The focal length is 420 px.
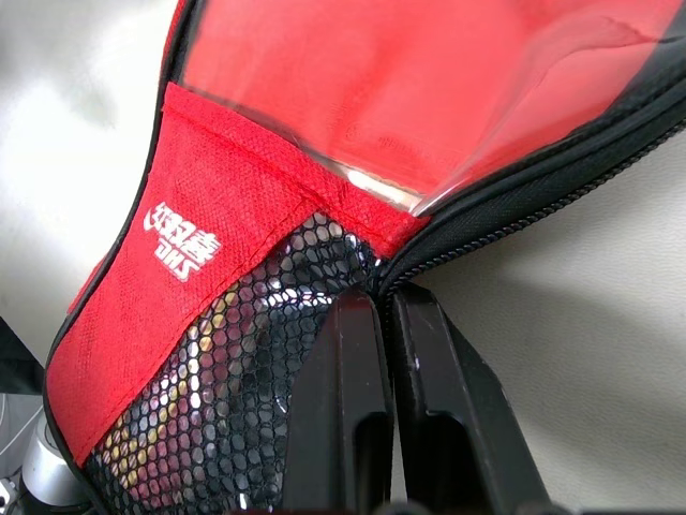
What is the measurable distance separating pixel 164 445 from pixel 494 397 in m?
0.091

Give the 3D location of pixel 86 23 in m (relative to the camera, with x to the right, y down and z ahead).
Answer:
(-0.126, -0.118, 0.210)

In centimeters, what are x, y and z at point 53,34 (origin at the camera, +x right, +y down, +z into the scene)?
(-15.0, -11.7, 22.0)

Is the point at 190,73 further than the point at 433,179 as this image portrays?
Yes

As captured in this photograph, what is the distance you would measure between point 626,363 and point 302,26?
0.125 metres

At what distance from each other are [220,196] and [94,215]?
107 millimetres

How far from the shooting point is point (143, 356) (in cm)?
12.3

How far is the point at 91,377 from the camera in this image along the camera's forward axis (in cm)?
13.4

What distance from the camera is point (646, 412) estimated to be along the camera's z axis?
90 mm

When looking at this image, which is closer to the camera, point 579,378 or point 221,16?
point 579,378

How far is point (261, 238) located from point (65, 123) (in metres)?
0.164

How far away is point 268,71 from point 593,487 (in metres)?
0.138

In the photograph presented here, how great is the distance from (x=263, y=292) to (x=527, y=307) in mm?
64

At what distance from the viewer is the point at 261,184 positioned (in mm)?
110

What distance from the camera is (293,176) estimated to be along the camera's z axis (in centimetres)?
10.6

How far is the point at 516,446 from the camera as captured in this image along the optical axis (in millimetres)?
58

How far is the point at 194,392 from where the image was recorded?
110 millimetres

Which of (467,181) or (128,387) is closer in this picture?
(467,181)

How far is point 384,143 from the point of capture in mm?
103

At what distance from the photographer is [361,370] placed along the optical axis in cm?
6.6

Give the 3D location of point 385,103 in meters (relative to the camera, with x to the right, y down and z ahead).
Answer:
(0.012, -0.038, 0.105)
